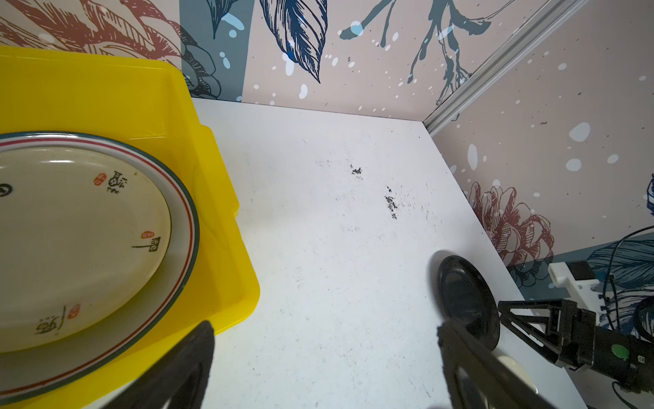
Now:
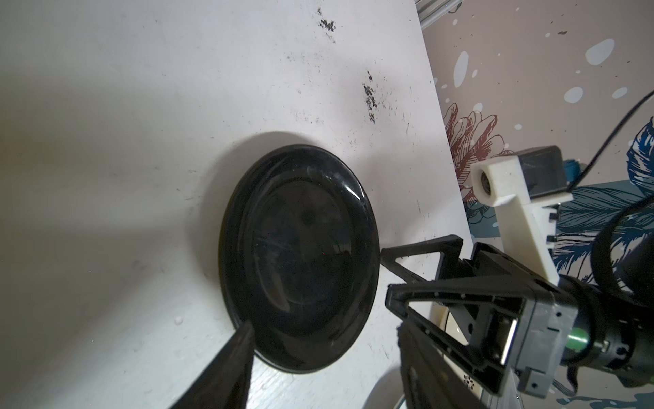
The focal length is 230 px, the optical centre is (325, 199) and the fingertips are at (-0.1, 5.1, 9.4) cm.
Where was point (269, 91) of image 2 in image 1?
[328, 220]
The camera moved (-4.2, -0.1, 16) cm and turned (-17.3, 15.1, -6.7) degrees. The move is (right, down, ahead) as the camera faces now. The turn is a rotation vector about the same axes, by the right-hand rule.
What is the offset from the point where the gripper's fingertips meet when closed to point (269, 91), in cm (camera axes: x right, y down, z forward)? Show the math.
Match in image 1: (328, 220)
Lens distortion: small, but non-square pixels can throw off triangulation
Depth ~ 18.4 cm
Right of the camera ~ -4.5 cm
Down from the camera ~ -8.1 cm
Offset = (right, down, depth) - fingertips = (-4.5, -8.1, 18.4) - (-0.1, 5.1, 9.4) = (-4.4, -13.2, 9.0) cm
Would the fingertips close on that exact spot? no
